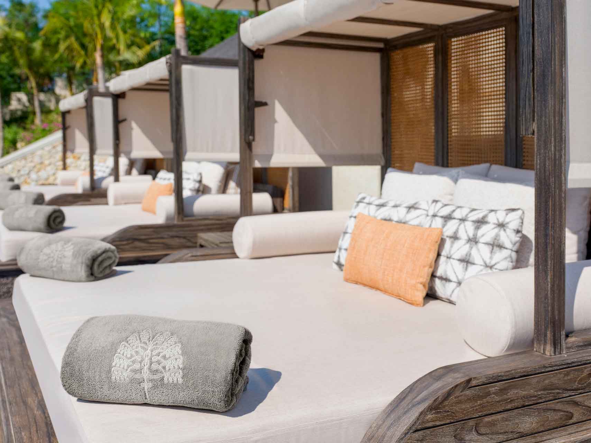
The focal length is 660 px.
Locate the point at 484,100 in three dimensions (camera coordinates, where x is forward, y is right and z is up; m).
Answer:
(3.63, 1.04, 0.67)

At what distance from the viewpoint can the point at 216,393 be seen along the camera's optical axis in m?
1.53

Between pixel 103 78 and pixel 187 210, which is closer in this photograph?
pixel 187 210

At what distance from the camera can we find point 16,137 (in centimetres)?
2181

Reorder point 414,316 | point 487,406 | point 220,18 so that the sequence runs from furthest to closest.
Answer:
point 220,18 > point 414,316 > point 487,406

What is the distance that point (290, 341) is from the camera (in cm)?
212

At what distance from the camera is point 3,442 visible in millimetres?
1949

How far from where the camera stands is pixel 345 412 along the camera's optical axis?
160 cm

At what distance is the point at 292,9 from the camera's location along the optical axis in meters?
3.49

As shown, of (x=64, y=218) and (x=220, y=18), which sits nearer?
(x=64, y=218)

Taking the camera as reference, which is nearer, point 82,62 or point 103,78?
point 103,78

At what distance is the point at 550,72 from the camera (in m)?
1.68

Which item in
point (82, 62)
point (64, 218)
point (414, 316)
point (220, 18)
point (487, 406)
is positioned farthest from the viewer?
point (220, 18)

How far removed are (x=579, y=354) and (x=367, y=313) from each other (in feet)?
2.76

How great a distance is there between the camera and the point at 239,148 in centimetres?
446

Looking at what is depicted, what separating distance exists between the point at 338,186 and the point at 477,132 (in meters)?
2.81

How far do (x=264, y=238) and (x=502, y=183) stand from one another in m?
1.34

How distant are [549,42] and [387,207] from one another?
58.6 inches

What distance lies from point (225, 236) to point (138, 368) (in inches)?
115

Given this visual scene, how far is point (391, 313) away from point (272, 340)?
0.55 metres

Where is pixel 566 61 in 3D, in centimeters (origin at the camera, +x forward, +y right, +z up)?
(171, 70, 41)

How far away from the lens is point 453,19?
12.3 feet

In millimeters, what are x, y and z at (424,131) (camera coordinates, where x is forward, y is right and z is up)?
(4128, 810, 564)
